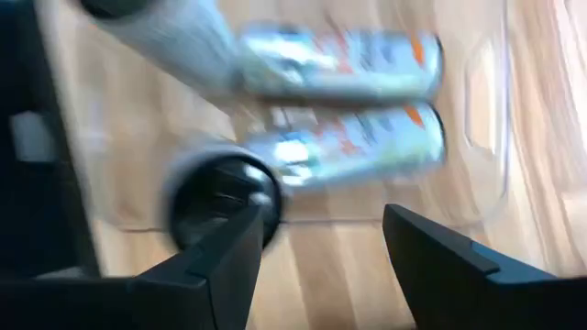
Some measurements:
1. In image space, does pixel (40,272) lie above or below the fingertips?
below
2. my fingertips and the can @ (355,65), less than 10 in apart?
yes
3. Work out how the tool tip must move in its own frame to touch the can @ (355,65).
1.3 in to the right, then 1.9 in up, then 6.1 in forward
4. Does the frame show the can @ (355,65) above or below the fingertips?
above
